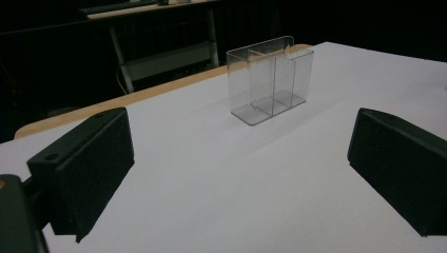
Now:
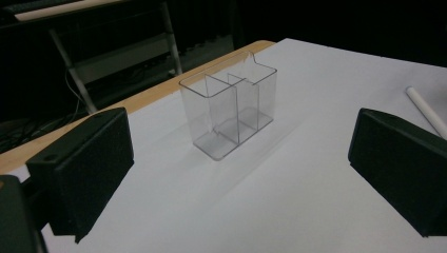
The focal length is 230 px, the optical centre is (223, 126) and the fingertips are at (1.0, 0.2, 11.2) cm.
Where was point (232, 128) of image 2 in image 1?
[267, 104]
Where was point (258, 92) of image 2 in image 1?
[294, 70]
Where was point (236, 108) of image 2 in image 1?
[273, 89]
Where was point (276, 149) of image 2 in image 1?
[307, 123]
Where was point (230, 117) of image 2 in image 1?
[266, 96]
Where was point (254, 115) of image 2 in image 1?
[288, 96]
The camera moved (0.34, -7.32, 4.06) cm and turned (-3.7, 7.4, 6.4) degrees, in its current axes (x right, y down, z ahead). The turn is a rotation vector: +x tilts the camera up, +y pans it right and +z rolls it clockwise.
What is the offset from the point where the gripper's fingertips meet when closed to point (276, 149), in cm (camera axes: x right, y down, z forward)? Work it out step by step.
Match in image 1: (307, 123)
Lens distortion: small
With the camera's turn undone = (307, 123) rotated by (3.7, -7.4, -6.4) degrees = (273, 101)
Shift in y = 101 − 149 = -48 px
Pixels from centre = 101 − 126 = -25 px
Depth = (focal length × move down − pixels from centre × move ahead) / shift = (230 × (-7.32) − (-25) × 4.06) / (-48) = (-1683.6 − (-101.5)) / (-48) = -1582.1 / (-48) = 33.0 cm
Right of the camera = (x − centre x) × depth / focal length = (276 − 223) × 33.0 / 230 = 7.6 cm
Down from the camera = (y − centre y) × depth / focal length = (149 − 126) × 33.0 / 230 = 3.3 cm
From the fingertips = (right, down, depth) − fingertips = (7.6, 3.3, 33.0) − (1.0, 0.2, 11.2) = (6.6, 3.1, 21.8) cm
Between the fingers? no
